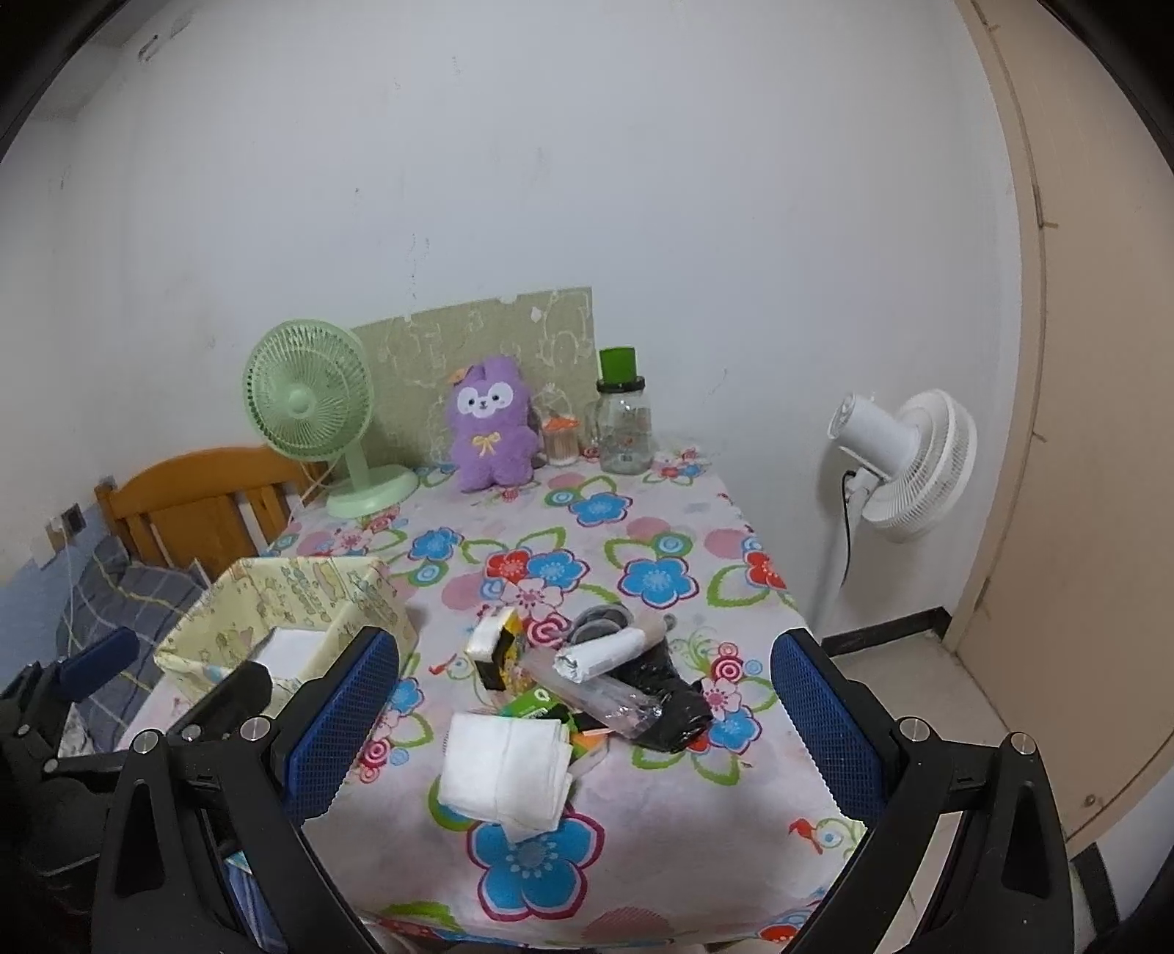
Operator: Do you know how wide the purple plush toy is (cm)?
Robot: Maybe 12.3cm.
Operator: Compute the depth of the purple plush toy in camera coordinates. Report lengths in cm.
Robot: Roughly 66.8cm from the viewpoint.
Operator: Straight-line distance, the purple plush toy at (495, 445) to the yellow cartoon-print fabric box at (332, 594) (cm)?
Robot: 35.8cm
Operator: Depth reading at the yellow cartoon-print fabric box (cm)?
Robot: Roughly 37.1cm from the viewpoint.
